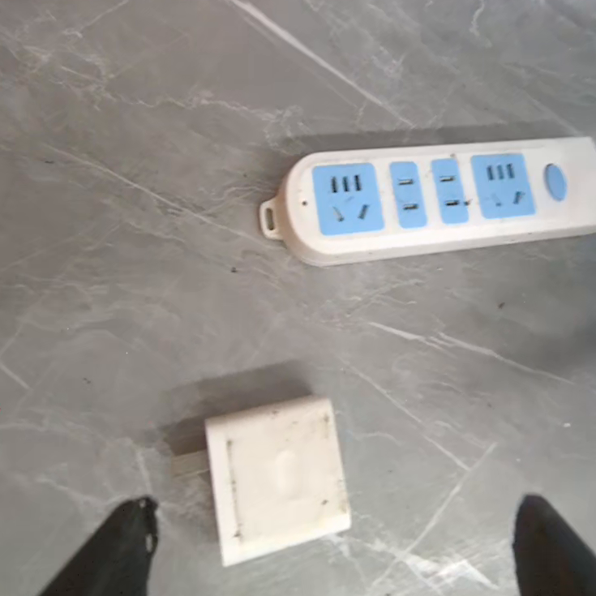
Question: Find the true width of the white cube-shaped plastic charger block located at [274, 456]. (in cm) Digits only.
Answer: 5.4

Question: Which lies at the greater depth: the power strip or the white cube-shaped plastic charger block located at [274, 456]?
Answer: power strip

